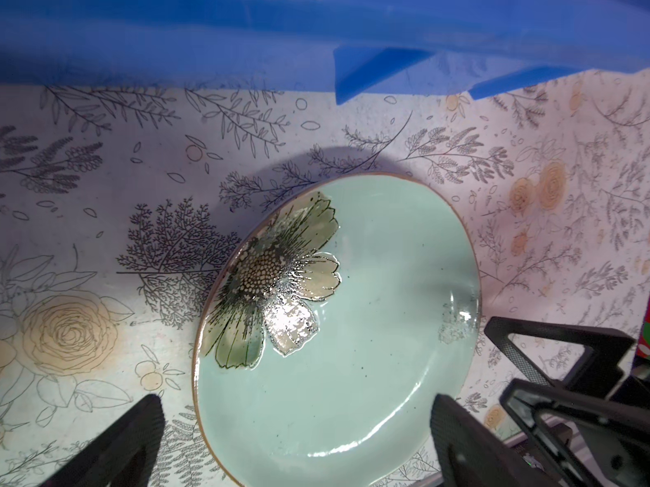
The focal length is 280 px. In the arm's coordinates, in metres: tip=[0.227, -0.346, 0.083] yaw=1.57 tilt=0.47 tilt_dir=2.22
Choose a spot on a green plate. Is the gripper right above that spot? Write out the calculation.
Green plate: pixel (319, 415)
Where the gripper would land: (251, 329)
Gap right in the picture ~ 0.043 m
Gap up in the picture ~ -0.065 m
Picture right, in the arm's axes = (cos(yaw), sin(yaw)) = (cos(1.57), sin(1.57)) = (0.001, 1.000)
Picture up, in the arm's axes = (-sin(yaw), cos(yaw)) = (-1.000, 0.001)
Move = gap right * picture right + gap up * picture up = 0.043 * (0.001, 1.000) + (-0.065) * (-1.000, 0.001) = (0.065, 0.043) m
Goal = tip + move = (0.227, -0.346) + (0.065, 0.043) = (0.292, -0.303) m
Length of the move = sqrt(0.065**2 + 0.043**2) = 0.078 m
Lined up (within 0.02 m)? 0.078 >= 0.02, so no
